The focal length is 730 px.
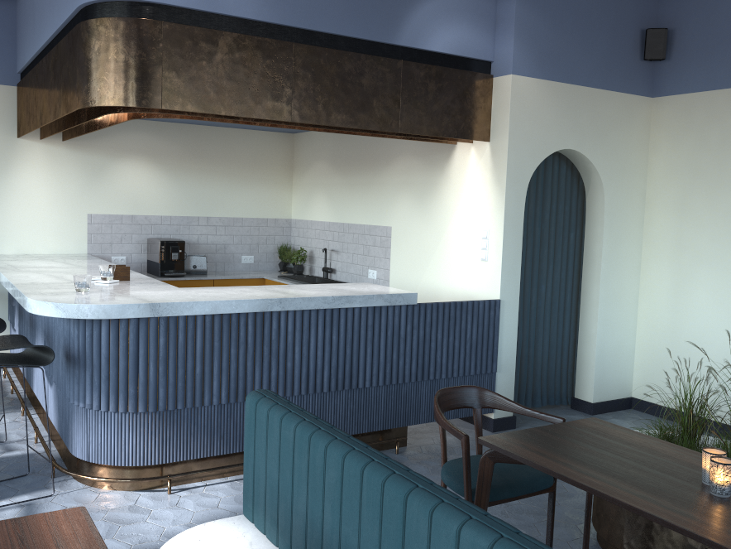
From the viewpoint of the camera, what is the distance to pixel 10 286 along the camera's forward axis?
4822 millimetres

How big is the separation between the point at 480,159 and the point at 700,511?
3.72 m

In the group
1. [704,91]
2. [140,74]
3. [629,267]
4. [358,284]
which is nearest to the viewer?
[140,74]

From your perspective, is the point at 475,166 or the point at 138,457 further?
the point at 475,166

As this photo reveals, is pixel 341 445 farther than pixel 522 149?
No

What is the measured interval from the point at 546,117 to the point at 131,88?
3.06 m

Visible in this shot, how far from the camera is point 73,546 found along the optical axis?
1955 mm

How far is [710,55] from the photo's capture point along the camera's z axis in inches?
226

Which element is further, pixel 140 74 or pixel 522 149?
pixel 522 149

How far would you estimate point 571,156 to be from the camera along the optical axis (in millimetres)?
5975

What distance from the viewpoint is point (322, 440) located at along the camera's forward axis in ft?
7.67

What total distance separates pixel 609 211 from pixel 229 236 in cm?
410

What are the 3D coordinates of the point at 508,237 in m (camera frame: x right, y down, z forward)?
(1.08, -0.28, 5.51)

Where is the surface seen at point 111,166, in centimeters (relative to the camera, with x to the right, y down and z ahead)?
(-257, -110, 741)

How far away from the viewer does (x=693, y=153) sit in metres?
5.90

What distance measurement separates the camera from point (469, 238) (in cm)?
581

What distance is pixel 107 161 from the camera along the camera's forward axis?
738 cm

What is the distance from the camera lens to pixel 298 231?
8.37m

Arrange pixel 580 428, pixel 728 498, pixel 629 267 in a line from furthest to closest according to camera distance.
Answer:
1. pixel 629 267
2. pixel 580 428
3. pixel 728 498

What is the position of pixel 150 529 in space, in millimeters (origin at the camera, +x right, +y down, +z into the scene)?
(-1099, 1300, 3749)

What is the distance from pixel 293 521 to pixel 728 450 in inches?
84.6

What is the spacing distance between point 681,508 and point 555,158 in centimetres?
415

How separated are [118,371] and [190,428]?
0.54 meters
